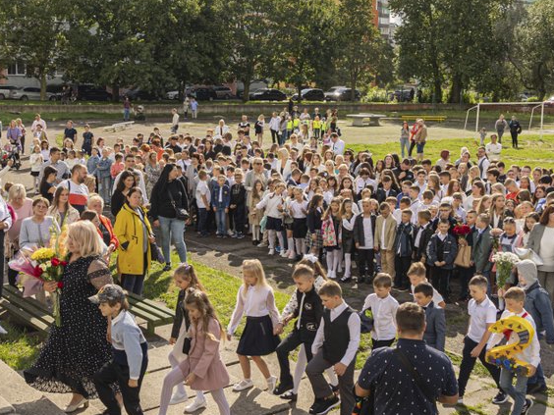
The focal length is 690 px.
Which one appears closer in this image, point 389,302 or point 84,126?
point 389,302

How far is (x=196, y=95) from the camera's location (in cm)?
5235

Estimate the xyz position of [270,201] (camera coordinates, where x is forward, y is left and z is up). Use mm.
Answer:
(13738, 146, 121)

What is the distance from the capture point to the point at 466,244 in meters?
11.1

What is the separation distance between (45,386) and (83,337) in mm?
549

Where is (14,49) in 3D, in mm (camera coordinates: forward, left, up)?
(46723, 18428, 11092)

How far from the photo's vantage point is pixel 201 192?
604 inches

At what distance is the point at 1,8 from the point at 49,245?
42.2 meters

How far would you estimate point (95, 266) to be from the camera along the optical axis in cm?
589

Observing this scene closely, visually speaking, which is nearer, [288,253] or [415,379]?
[415,379]

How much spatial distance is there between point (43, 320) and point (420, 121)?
20613 mm

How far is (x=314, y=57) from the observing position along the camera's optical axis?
5504cm

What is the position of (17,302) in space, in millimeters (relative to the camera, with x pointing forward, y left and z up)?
(8643, 3356, -1230)

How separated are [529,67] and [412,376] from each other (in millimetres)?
50740

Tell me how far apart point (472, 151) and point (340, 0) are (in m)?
32.6

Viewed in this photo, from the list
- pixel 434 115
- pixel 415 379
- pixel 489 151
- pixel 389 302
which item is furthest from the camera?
pixel 434 115

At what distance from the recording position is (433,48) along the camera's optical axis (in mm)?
51700

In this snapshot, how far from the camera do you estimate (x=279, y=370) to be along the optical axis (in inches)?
308

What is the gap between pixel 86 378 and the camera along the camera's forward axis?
584 centimetres

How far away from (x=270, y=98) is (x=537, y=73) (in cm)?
2013

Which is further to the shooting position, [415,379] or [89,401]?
[89,401]

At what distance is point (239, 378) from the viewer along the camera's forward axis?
7.78 metres

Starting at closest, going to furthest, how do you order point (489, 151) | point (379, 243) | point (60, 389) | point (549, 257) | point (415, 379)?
point (415, 379), point (60, 389), point (549, 257), point (379, 243), point (489, 151)
